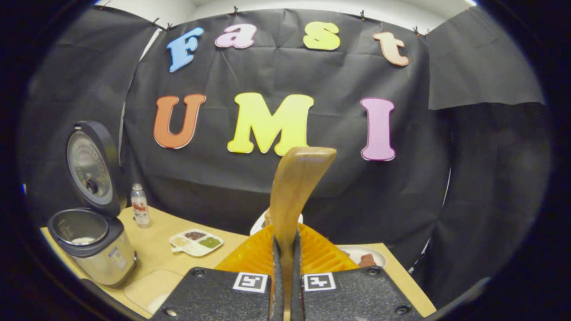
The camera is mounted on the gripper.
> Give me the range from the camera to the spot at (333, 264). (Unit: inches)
approx. 3.1 in
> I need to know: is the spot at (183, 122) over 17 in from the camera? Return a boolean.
true
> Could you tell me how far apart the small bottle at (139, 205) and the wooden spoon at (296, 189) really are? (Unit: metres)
approx. 0.652 m
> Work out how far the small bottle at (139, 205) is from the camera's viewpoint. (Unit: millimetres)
approx. 454 mm
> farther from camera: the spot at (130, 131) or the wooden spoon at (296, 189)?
the spot at (130, 131)
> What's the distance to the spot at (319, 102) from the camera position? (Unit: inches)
approx. 27.8 in
